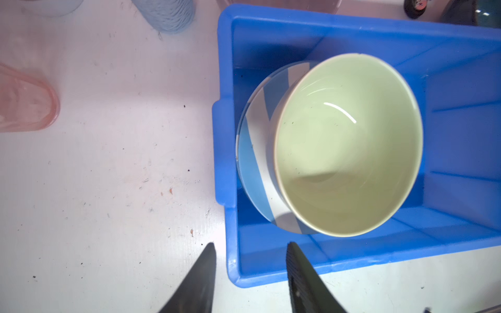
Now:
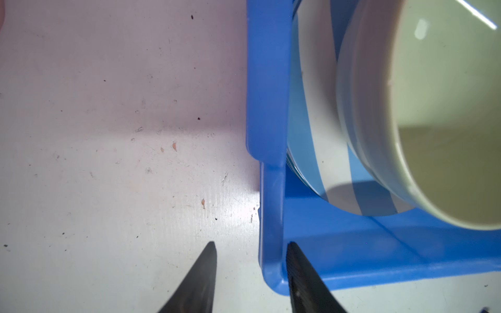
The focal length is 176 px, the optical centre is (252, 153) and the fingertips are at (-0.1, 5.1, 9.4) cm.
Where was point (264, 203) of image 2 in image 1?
[225, 230]
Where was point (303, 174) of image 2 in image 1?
[258, 208]
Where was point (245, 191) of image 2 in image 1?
[223, 221]
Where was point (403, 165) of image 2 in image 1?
[288, 203]
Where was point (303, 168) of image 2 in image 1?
[258, 204]
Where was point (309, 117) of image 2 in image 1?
[259, 170]
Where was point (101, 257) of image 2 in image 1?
[110, 282]
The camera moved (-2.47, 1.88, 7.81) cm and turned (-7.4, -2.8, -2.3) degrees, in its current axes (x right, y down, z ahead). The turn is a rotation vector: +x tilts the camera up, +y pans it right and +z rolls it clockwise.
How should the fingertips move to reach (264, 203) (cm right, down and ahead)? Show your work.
Match in image 1: (225, 230)
Lens distortion: small
With the camera's turn undone = (225, 230) rotated by (7.4, 2.8, 2.3) degrees = (232, 203)
Disparity in x = 232 - 264 = -32 px
Pixels from centre = 232 - 252 = -20 px
Depth = (focal length * move right - pixels from centre * move ahead) / disparity = (176 * (-2.47) - (-20) * 7.81) / (-32) = (-434.72 - (-156.2)) / (-32) = -278.52 / (-32) = 8.7 cm
Right of the camera ~ 0.6 cm
Down from the camera ~ 2.3 cm
Offset = (right, down, depth) - fingertips = (0.6, 2.3, 8.7) - (-0.1, 5.1, 9.4) = (0.7, -2.8, -0.7) cm
Would the fingertips close on that exact spot? no
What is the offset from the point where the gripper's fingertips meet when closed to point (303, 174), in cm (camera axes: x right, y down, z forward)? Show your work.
Match in image 1: (258, 208)
Lens distortion: small
With the camera's turn undone = (258, 208) rotated by (7.4, 2.8, 2.3) degrees = (265, 184)
Disparity in x = 265 - 303 = -38 px
Pixels from centre = 265 - 252 = 13 px
Depth = (focal length * move right - pixels from centre * move ahead) / disparity = (176 * (-2.47) - 13 * 7.81) / (-38) = (-434.72 - 101.53) / (-38) = -536.25 / (-38) = 14.1 cm
Right of the camera = (x - centre x) * depth / focal length = (303 - 252) * 14.1 / 176 = 4.1 cm
Down from the camera = (y - centre y) * depth / focal length = (174 - 153) * 14.1 / 176 = 1.7 cm
Offset = (right, down, depth) - fingertips = (4.1, 1.7, 14.1) - (-0.1, 5.1, 9.4) = (4.2, -3.4, 4.7) cm
Would the fingertips close on that exact spot? no
